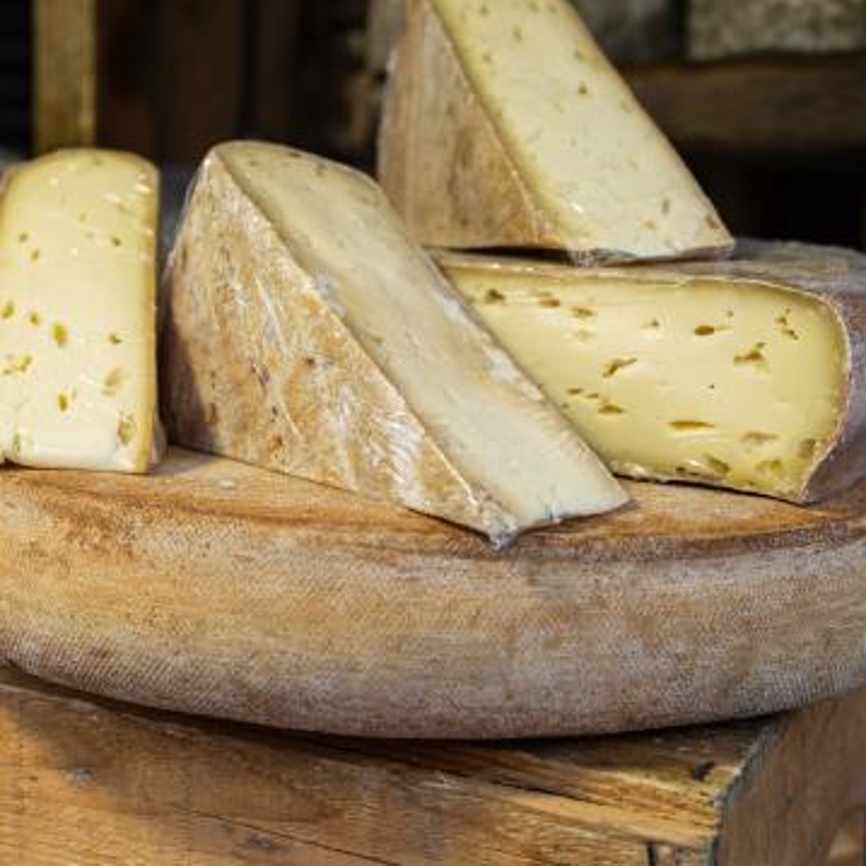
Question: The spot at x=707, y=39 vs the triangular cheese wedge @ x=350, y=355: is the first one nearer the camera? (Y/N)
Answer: N

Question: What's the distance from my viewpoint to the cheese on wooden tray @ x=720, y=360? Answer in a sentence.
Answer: The depth is 758mm.

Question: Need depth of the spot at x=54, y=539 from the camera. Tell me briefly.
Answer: Around 717mm.

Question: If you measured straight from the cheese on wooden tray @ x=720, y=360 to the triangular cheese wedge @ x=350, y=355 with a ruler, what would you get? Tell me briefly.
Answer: Straight line: 137mm.

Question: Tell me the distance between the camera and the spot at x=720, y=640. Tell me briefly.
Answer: Looks like 690mm.

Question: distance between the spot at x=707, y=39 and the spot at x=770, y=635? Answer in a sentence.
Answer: I get 469mm.

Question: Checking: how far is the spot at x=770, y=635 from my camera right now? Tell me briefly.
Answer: About 695mm from the camera.

